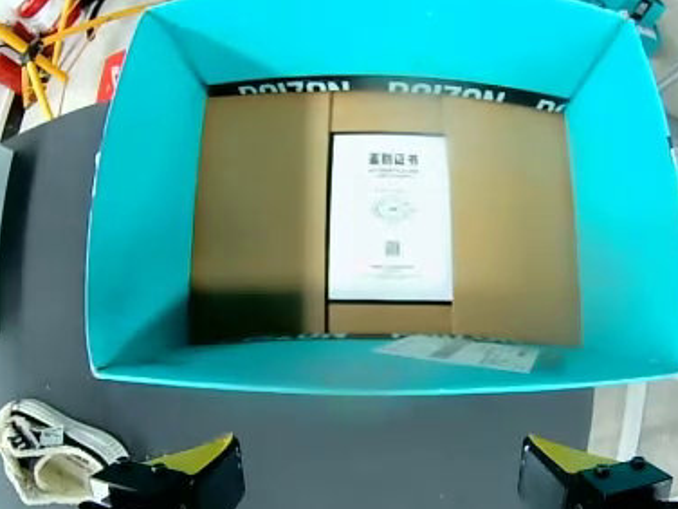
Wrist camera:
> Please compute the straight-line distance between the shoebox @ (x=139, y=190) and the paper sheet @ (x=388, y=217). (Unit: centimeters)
Looks like 22.1cm.
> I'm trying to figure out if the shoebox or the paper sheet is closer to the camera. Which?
the shoebox
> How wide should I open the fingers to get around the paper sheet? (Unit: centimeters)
11.3cm
